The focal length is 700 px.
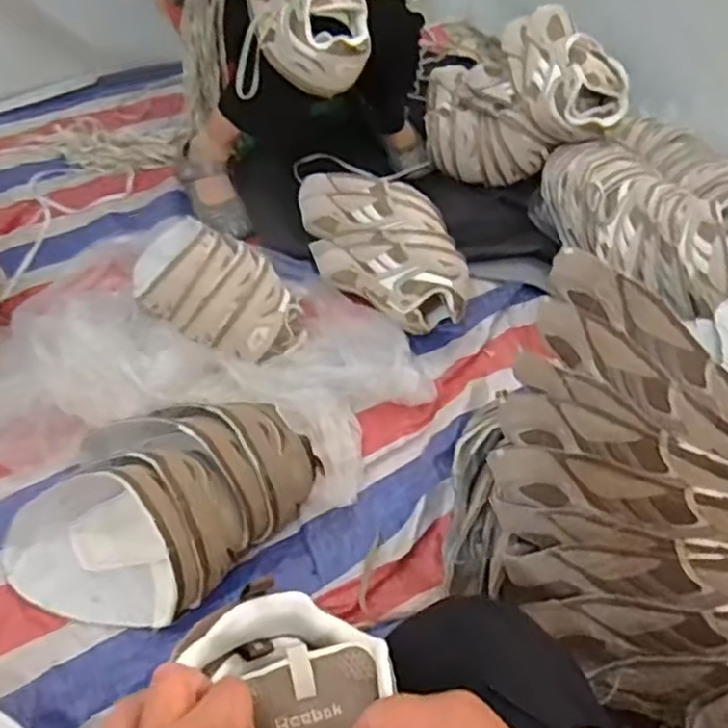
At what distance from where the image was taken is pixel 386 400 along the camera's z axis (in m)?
0.963

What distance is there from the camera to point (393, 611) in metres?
0.795

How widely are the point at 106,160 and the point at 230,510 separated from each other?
0.832 meters

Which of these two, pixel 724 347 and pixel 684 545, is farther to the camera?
pixel 724 347

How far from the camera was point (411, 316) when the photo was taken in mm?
1013

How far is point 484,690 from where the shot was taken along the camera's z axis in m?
0.370

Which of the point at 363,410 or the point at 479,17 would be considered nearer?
the point at 363,410

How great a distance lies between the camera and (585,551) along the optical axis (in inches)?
23.52

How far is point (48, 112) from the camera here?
145.3 cm

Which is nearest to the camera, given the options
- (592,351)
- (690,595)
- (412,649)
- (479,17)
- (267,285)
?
(412,649)

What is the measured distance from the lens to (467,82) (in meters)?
1.226

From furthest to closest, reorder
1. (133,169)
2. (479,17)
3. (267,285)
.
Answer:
(479,17)
(133,169)
(267,285)

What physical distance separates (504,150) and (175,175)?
58.7cm

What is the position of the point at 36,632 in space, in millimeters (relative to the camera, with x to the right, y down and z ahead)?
(-357, 292, 770)

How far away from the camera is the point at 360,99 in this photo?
1.269 m

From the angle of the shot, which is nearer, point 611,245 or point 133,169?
point 611,245

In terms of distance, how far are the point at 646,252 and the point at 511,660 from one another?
2.404 feet

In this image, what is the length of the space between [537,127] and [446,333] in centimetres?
36.0

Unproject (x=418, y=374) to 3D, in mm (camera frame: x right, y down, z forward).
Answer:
(77, 14, 986)

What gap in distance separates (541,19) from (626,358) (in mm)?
725

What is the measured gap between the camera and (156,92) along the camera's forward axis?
1.468 metres

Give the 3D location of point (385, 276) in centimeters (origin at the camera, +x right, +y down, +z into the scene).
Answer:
(3.2, -12.7, 102.1)

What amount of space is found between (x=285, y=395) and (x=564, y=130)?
0.589m
